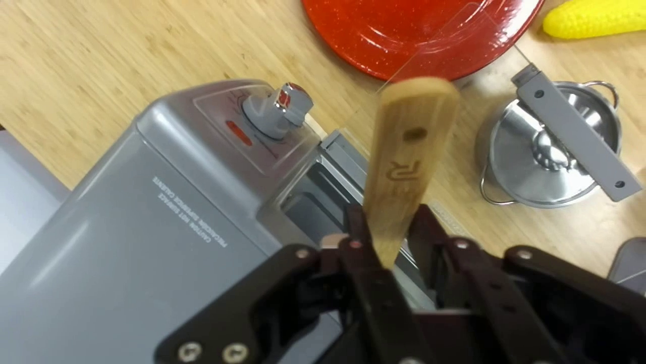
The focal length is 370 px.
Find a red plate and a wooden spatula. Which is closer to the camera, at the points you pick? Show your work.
Red plate: at (463, 32), depth ~ 39.0 cm
Wooden spatula: at (418, 105), depth ~ 11.9 cm
Comparison: 11.9 < 39.0
Closer: wooden spatula
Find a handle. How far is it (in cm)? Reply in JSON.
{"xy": [588, 84], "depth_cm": 35.9}
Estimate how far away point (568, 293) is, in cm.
10.6
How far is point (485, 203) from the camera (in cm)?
43.3
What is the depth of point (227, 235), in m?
0.191
